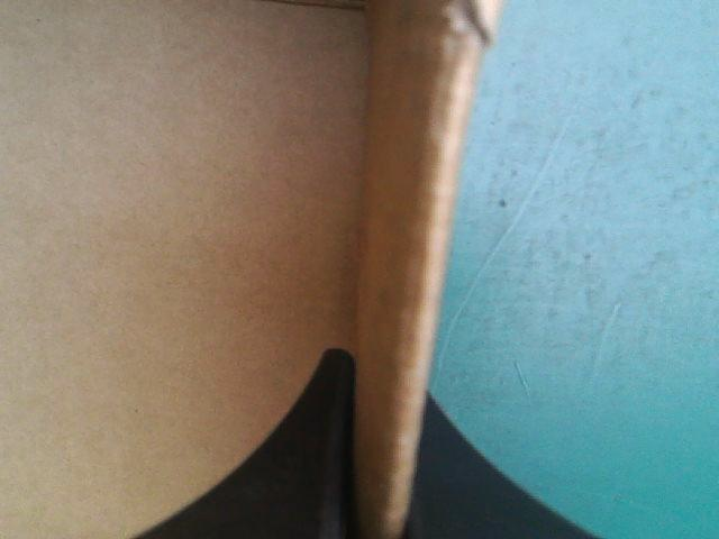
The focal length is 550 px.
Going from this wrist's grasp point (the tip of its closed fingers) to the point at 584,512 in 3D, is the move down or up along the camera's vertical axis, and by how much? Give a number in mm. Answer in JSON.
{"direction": "down", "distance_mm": 56}

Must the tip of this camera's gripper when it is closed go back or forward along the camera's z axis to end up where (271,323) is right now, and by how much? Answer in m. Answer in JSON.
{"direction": "forward", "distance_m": 0.044}

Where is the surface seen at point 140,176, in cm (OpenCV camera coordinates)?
(-6.1, -1.9, 15.8)

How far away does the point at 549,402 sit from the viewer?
0.177 meters

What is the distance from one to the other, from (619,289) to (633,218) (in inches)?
0.86

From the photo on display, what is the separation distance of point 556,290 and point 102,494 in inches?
6.15

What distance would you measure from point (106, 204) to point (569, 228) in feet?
0.442

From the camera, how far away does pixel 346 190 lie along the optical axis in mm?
158

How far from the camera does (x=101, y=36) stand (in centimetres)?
15.0

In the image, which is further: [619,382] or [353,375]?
[619,382]

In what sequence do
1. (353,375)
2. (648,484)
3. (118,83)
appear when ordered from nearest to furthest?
(353,375), (118,83), (648,484)

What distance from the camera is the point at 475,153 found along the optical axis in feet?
0.529

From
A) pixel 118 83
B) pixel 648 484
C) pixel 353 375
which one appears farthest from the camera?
pixel 648 484

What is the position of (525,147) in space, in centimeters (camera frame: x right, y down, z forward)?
(4.8, -2.8, 16.1)

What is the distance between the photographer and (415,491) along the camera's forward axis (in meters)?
0.069

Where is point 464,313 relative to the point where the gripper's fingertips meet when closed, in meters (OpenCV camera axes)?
(0.031, -0.010, 0.048)

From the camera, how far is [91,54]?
0.495 ft

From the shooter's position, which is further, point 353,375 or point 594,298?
point 594,298

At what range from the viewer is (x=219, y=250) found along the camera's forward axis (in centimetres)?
16.2

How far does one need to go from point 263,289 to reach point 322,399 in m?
0.074

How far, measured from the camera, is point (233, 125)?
0.154 meters

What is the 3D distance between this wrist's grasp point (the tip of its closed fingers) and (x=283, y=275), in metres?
0.052

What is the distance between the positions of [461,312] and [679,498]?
3.84 inches

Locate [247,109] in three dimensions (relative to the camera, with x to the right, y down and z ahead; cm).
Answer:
(-3.0, -3.7, 15.3)

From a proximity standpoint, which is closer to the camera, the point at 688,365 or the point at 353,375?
the point at 353,375

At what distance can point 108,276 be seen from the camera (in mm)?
164

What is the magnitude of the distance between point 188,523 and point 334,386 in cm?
4.2
